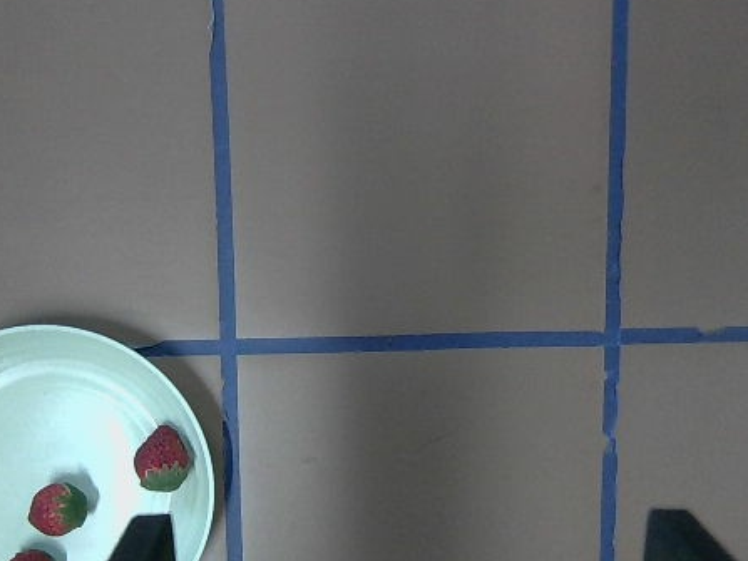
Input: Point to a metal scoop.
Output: I'd need a view that shows the metal scoop, and this one doesn't.
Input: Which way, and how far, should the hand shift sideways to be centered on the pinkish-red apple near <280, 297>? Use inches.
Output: I can't answer that: there isn't a pinkish-red apple in the photo.
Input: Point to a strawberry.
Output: <163, 458>
